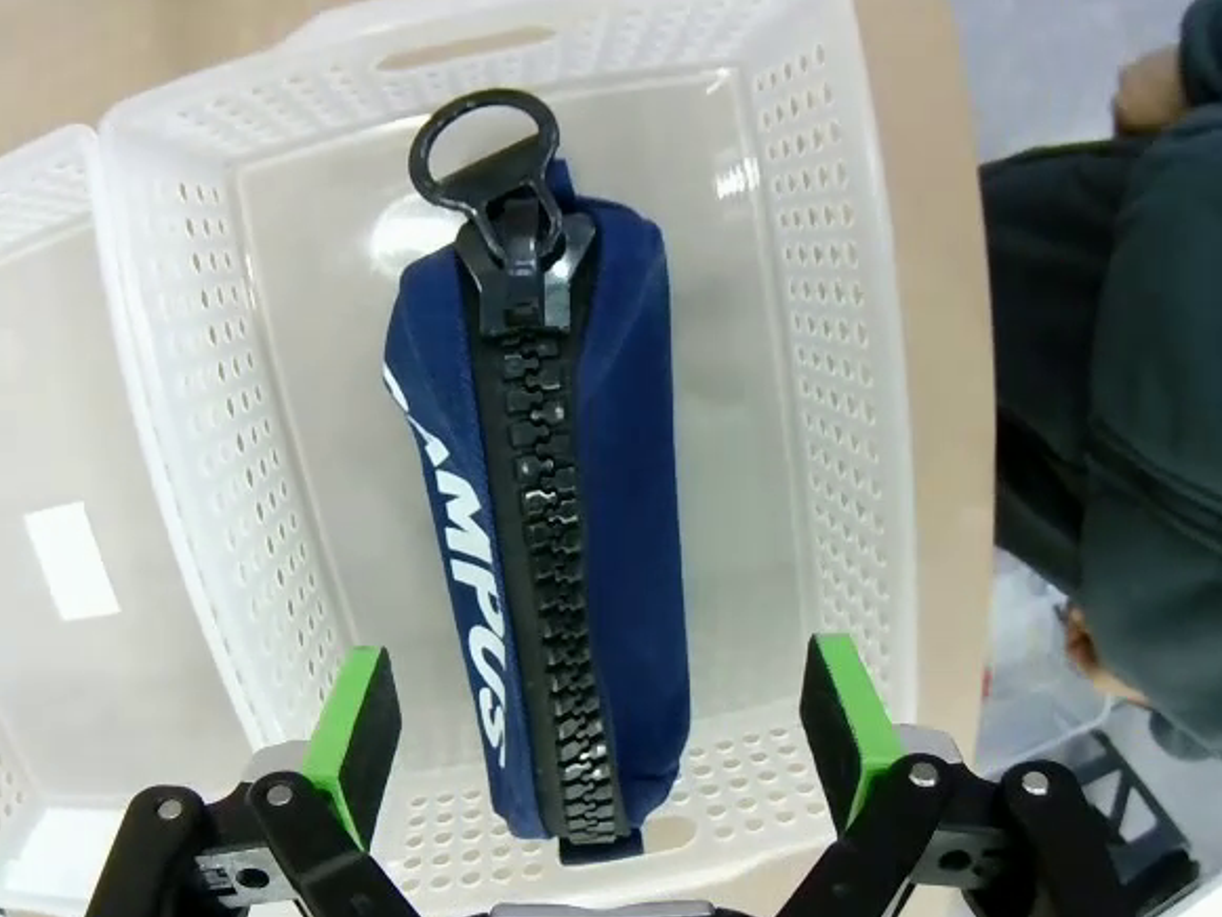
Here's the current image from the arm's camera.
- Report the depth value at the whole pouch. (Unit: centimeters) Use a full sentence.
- Measured from the camera, the whole pouch is 17.5 cm away.
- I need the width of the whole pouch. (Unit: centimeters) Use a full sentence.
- Edge to edge, the whole pouch spans 7.4 cm.
